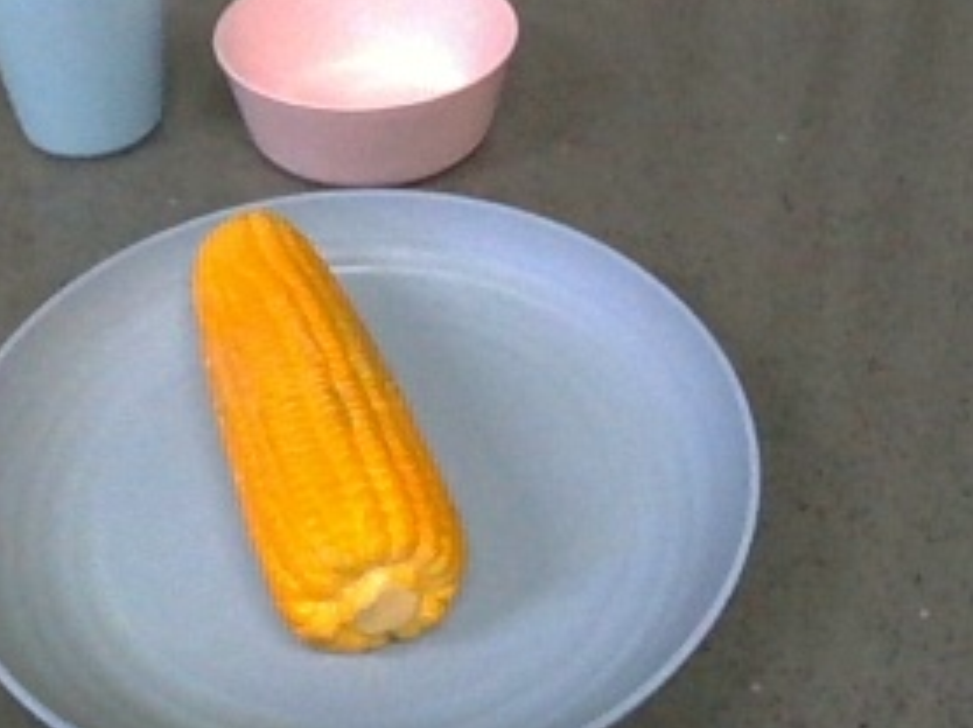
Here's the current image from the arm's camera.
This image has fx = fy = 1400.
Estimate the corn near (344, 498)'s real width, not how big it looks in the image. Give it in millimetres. It measures about 47 millimetres.
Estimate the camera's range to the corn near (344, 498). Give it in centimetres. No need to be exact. The camera is 35 centimetres from the corn near (344, 498).
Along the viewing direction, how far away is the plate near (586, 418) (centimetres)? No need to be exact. It's roughly 43 centimetres from the lens.
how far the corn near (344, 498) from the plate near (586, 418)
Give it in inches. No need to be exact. Just about 4 inches.
